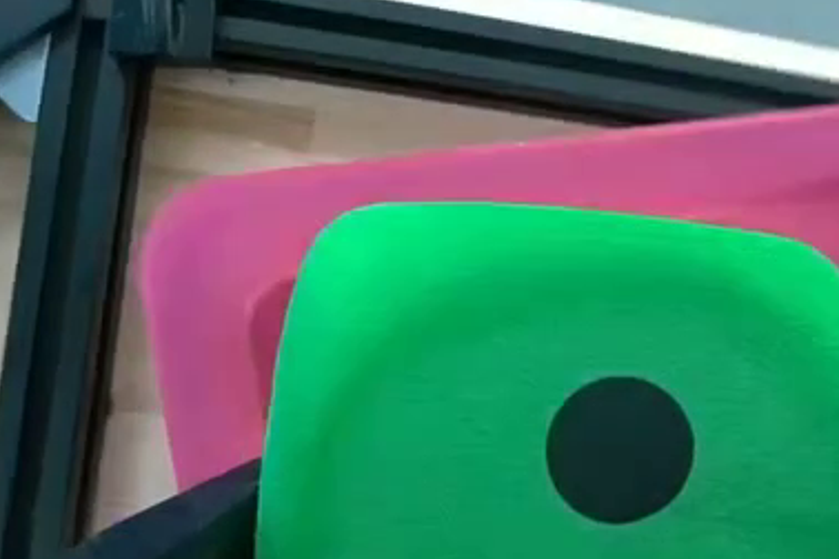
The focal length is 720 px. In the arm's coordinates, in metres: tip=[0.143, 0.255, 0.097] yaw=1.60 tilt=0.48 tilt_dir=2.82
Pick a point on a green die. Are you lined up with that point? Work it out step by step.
Green die: at (584, 464)
Spot straight below the gripper: (565, 475)
Offset right in the image ≈ -0.006 m (measured in the arm's xy plane; from this camera angle, the point appears right of the landing spot)
Offset up in the image ≈ 0.004 m
Image right, in the arm's axes = (cos(yaw), sin(yaw)) = (cos(1.60), sin(1.60)) = (-0.029, 1.000)
Image up, in the arm's axes = (-sin(yaw), cos(yaw)) = (-1.000, -0.029)
Move = offset right × image right + offset up × image up = -0.006 × (-0.029, 1.000) + 0.004 × (-1.000, -0.029) = (-0.004, -0.006) m
Target = tip + move = (0.143, 0.255) + (-0.004, -0.006) = (0.139, 0.249) m
Distance to move = √((-0.004)² + (-0.006)²) = 0.007 m
Lined up (within 0.02 m)? 0.007 < 0.02, so yes
